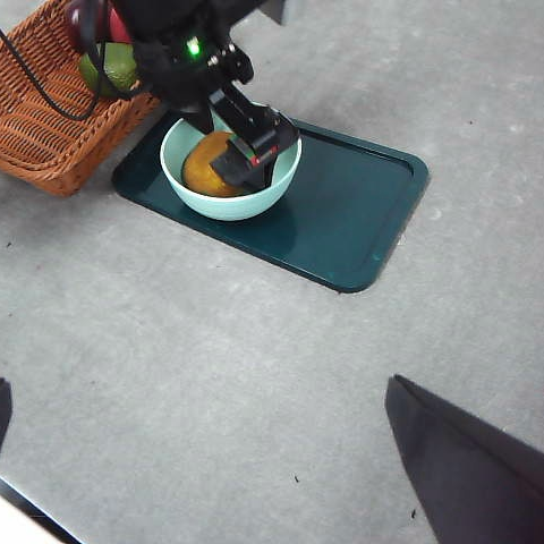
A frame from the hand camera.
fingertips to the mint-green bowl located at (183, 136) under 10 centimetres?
no

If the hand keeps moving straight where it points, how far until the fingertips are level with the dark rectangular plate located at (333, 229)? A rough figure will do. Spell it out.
thirty-two centimetres

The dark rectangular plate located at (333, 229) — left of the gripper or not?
no

